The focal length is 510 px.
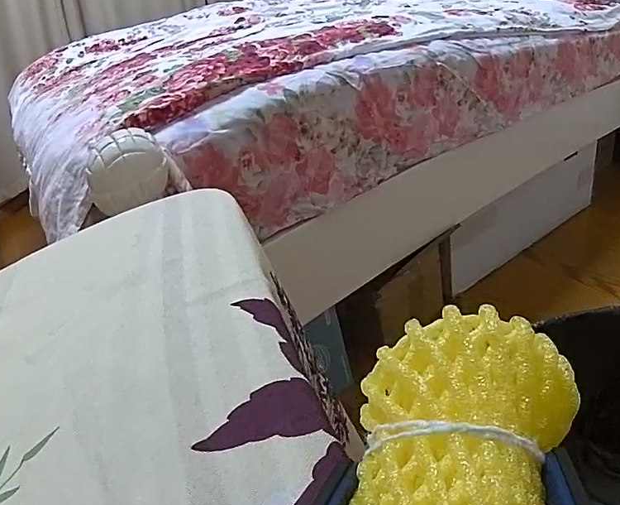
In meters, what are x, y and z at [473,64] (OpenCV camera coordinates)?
(0.263, -0.338, 0.816)

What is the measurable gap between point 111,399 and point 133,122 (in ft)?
1.537

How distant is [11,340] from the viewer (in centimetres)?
25.2

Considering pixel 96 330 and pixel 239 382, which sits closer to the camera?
pixel 239 382

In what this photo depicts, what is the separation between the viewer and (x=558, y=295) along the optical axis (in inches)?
42.61

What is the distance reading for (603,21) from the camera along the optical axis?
1051 mm

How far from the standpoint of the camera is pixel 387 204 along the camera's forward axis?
2.710ft

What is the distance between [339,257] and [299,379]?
0.619m

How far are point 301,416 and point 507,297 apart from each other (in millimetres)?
1048

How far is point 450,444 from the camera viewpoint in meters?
0.089

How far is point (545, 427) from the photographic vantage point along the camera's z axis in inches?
3.73

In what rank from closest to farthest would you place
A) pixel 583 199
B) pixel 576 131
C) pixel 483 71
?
pixel 483 71 < pixel 576 131 < pixel 583 199

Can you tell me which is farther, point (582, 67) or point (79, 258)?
point (582, 67)

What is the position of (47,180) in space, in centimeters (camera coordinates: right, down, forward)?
(-35.0, -10.6, 60.2)

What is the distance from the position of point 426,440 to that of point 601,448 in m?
0.272

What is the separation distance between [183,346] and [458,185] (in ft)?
2.610

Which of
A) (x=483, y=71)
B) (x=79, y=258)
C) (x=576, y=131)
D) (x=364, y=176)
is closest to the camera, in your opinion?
(x=79, y=258)

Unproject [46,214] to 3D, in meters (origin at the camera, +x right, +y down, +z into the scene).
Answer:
(-0.345, -0.062, 0.596)

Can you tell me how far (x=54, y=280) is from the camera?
11.61 inches

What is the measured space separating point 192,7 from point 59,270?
2.887 m

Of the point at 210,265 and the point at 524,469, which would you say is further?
the point at 210,265

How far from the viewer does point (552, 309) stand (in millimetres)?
1046

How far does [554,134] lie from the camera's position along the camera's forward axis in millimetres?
1069
